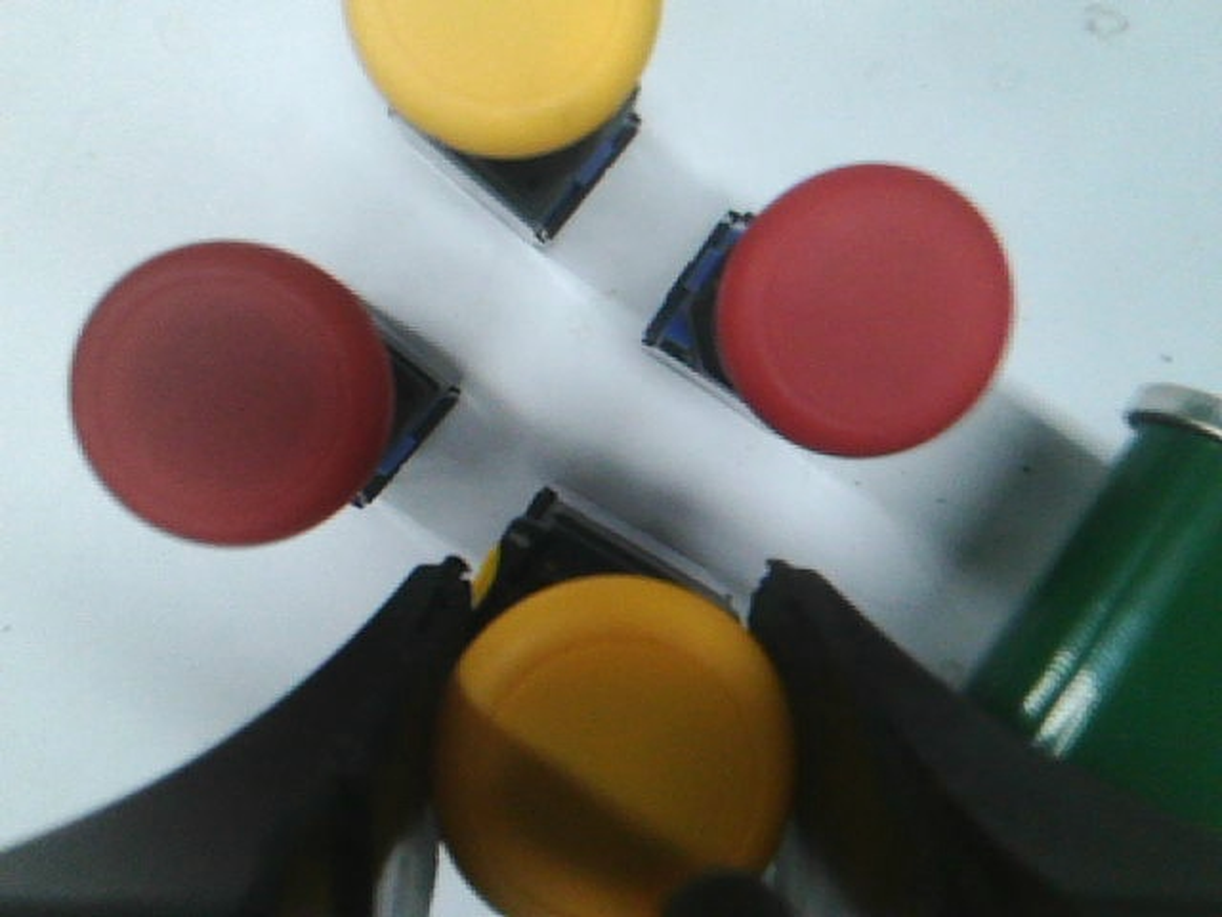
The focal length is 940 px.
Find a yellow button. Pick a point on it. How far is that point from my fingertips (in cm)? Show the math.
Where the fingertips would meet: pixel (609, 687), depth: about 11.6 cm
Yellow button: pixel (503, 77), depth: about 11.6 cm
Forward = object depth - fingertip depth = 11.6 - 11.6 = 0.0 cm
Right of the fingertips: about -1.3 cm
Down from the fingertips: about -7.5 cm
Distance = sqrt(forward^2 + right^2 + down^2) = sqrt(0.0^2 + (-1.3)^2 + (-7.5)^2) = 7.6 cm
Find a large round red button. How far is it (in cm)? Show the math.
Position in the image: (235, 400)
Edges: (231, 243), (231, 543)
Size in pixels = 543 - 243 = 300 px
Actual size: about 3.7 cm
Distance = focal length * actual size / size in pixels = 940 * 3.7 / 300 = 11.6 cm
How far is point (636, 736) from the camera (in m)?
0.100
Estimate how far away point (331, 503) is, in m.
0.120
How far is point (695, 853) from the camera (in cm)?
9.8
